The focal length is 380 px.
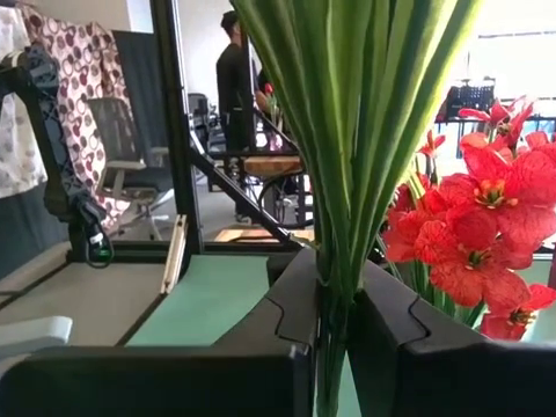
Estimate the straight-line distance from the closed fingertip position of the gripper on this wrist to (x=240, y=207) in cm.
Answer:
62.6

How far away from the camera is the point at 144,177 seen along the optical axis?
2.880 meters

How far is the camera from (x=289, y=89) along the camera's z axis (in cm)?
7.6

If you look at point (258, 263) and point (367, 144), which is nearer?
point (367, 144)

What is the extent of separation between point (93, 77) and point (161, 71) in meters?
3.293

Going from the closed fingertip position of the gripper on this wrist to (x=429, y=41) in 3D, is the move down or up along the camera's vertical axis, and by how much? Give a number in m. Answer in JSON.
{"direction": "up", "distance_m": 0.050}

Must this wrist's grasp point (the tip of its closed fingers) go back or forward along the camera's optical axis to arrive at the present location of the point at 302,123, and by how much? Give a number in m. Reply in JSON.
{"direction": "back", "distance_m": 0.031}

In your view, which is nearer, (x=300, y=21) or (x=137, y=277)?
(x=300, y=21)

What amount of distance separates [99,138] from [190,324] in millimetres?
3158

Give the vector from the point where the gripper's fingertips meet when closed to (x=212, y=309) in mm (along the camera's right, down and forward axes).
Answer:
(-121, 145, 504)

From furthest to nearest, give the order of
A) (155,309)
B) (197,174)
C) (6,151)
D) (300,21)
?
(6,151) → (197,174) → (155,309) → (300,21)

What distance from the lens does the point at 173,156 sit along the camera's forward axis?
2.320 ft

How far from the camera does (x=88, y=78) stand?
3.396 m

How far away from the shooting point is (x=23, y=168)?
2.734 metres

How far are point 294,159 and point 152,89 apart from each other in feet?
9.265

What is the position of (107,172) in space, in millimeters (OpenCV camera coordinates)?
(-1255, -270, 2845)

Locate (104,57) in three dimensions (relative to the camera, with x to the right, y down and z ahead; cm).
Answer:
(-161.5, -141.7, 359.2)

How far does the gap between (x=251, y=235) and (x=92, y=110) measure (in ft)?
9.729

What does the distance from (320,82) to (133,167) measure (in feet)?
9.598

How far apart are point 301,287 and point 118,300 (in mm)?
683

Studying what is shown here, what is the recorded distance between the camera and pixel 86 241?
0.806 meters

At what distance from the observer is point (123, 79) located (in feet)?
12.571

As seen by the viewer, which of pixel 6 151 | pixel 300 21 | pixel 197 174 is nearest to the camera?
pixel 300 21

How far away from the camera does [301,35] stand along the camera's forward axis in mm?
71

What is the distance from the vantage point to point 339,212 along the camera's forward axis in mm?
81

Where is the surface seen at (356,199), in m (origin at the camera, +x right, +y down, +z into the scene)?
(0.017, -0.002, 0.081)
